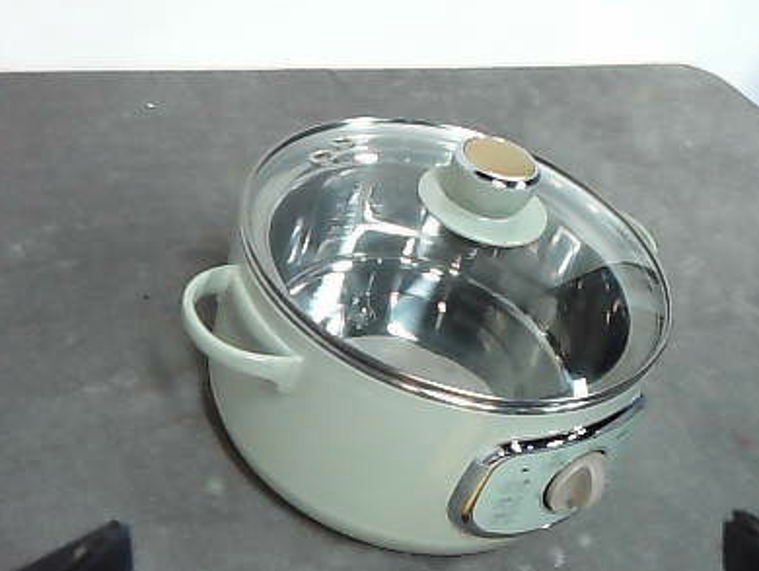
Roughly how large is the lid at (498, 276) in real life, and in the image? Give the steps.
Physical size ≈ 23.4 cm
Opposite edges: (244, 204), (667, 325)
Size in the image = √((667 - 244)² + (325 - 204)²) = 440 px
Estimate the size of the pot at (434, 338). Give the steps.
Physical size ≈ 21.9 cm
Opposite edges: (238, 228), (618, 450)
Size in the image = √((618 - 238)² + (450 - 228)²) = 440 px
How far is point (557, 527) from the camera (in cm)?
53.6
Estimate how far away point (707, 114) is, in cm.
104.4
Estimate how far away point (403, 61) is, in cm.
92.8
